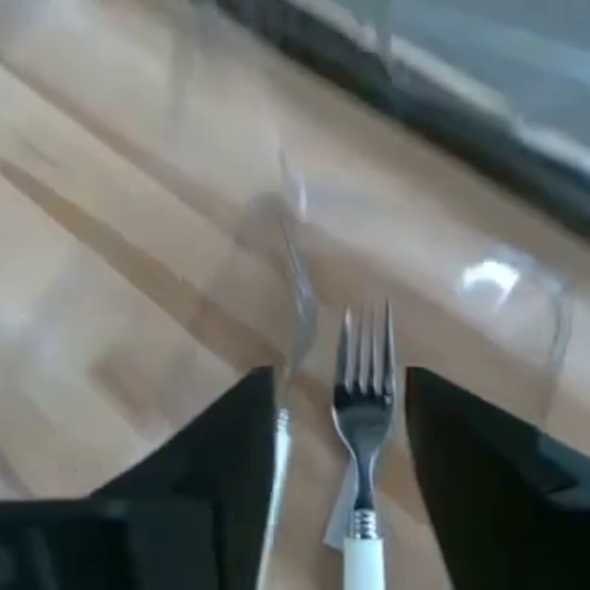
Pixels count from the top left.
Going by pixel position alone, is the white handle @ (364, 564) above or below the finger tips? Below
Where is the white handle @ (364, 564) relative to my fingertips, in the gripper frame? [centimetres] Right by 1.3 centimetres, down by 10.2 centimetres, forward by 4.7 centimetres
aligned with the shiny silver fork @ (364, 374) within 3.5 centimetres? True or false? False
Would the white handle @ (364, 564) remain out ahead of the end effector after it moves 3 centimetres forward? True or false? True
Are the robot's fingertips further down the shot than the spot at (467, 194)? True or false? True
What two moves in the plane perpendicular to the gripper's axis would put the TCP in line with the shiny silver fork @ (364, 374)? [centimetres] Right by 1.6 centimetres, down by 4.8 centimetres
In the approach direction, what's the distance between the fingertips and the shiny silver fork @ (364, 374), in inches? 3.5 inches
